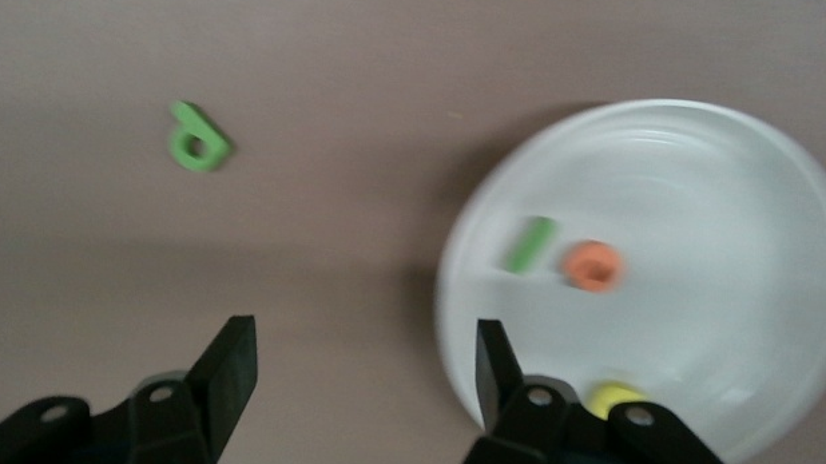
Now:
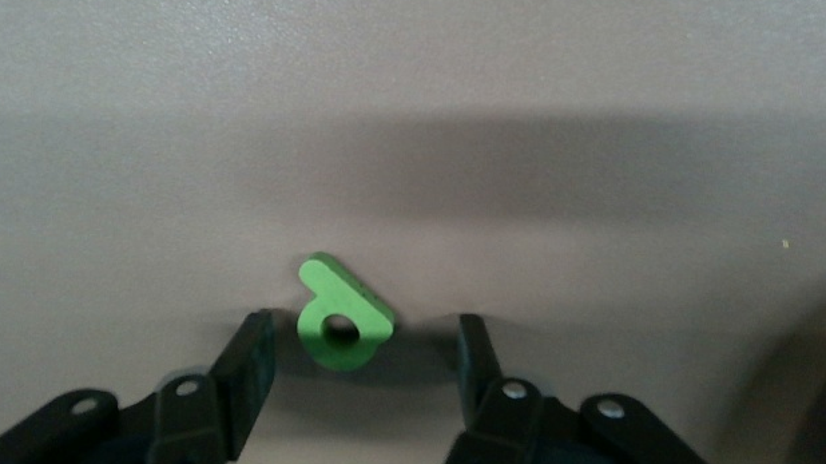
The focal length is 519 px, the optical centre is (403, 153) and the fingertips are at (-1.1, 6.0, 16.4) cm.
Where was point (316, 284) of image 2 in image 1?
[182, 116]
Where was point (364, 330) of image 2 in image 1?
[209, 145]
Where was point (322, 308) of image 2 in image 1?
[186, 132]
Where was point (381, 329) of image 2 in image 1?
[219, 145]
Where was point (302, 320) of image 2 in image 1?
[173, 137]
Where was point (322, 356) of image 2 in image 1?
[181, 158]
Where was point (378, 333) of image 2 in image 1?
[217, 148]
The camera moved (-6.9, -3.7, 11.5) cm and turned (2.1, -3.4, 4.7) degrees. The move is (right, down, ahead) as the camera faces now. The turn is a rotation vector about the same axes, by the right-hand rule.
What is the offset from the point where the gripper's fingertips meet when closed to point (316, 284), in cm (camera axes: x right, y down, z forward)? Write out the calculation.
In image 1: (182, 116)
Lens distortion: small
Corrected for the turn = (182, 116) rotated by (-2.1, 3.4, -4.7) degrees = (216, 152)
Parallax in y = 152 - 284 = -132 px
Pixels from centre = 152 - 153 = -1 px
Depth = (focal length × move down - pixels from centre × move ahead) / parallax = (519 × (-3.7) - (-1) × 11.5) / (-132) = (-1920.3 - (-11.5)) / (-132) = -1908.8 / (-132) = 14.5 cm
Right of the camera = (x - centre x) × depth / focal length = (316 - 403) × 14.5 / 519 = -2.4 cm
Down from the camera = (y - centre y) × depth / focal length = (284 - 153) × 14.5 / 519 = 3.7 cm
Offset = (right, down, depth) - fingertips = (-2.4, 3.7, 14.5) - (-1.1, 6.0, 16.4) = (-1.3, -2.3, -1.9) cm
Between the fingers? no
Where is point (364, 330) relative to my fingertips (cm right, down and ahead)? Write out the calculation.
In image 1: (209, 145)
Lens distortion: small
Corrected for the turn = (209, 145) rotated by (-2.1, 3.4, -4.7) degrees = (244, 178)
Parallax in y = 178 - 330 = -152 px
Pixels from centre = 178 - 153 = 25 px
Depth = (focal length × move down - pixels from centre × move ahead) / parallax = (519 × (-3.7) - 25 × 11.5) / (-152) = (-1920.3 - 287.5) / (-152) = -2207.8 / (-152) = 14.5 cm
Right of the camera = (x - centre x) × depth / focal length = (364 - 403) × 14.5 / 519 = -1.1 cm
Down from the camera = (y - centre y) × depth / focal length = (330 - 153) × 14.5 / 519 = 4.9 cm
Offset = (right, down, depth) - fingertips = (-1.1, 4.9, 14.5) - (-1.1, 6.0, 16.4) = (0.0, -1.1, -1.9) cm
Between the fingers? maybe
